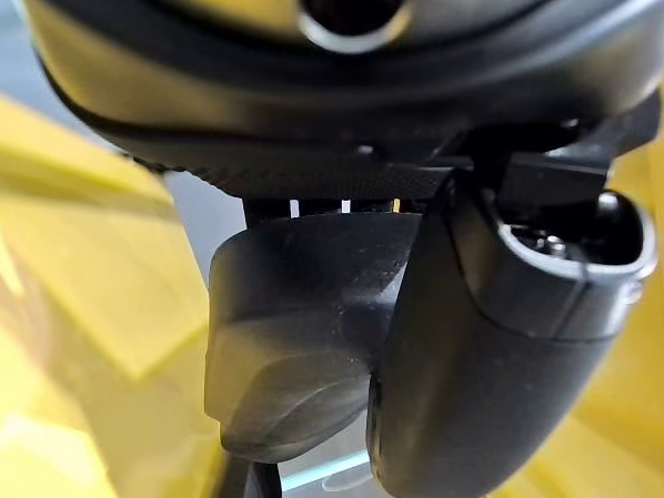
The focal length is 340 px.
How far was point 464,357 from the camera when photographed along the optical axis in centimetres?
6.6

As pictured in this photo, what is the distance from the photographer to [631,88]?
0.051 m

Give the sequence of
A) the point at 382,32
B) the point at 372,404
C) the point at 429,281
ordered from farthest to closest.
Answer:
the point at 372,404 → the point at 429,281 → the point at 382,32

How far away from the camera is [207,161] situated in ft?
0.217

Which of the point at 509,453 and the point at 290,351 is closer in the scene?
the point at 509,453

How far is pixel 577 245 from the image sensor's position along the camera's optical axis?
2.37 inches

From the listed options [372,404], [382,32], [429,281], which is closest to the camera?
[382,32]

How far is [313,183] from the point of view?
3.11 inches

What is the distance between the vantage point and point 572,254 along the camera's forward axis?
0.059 meters

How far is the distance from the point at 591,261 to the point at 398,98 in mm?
46

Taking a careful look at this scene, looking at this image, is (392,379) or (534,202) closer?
(534,202)

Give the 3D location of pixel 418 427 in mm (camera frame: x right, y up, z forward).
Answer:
(22, -45, 82)

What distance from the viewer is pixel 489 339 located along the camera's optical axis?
62 millimetres

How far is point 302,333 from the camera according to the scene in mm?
98

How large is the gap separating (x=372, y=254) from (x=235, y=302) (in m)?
0.044

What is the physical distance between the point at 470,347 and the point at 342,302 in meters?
0.040

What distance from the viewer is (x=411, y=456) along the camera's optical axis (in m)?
0.088

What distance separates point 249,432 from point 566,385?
113mm

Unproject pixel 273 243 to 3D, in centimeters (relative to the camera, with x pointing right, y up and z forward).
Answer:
(-1.8, 0.2, 10.7)

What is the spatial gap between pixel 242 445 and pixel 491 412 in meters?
0.108

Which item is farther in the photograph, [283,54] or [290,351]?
[290,351]

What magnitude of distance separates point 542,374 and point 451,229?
0.112 feet

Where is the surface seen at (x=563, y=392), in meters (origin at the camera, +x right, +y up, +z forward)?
(0.048, -0.030, 0.066)
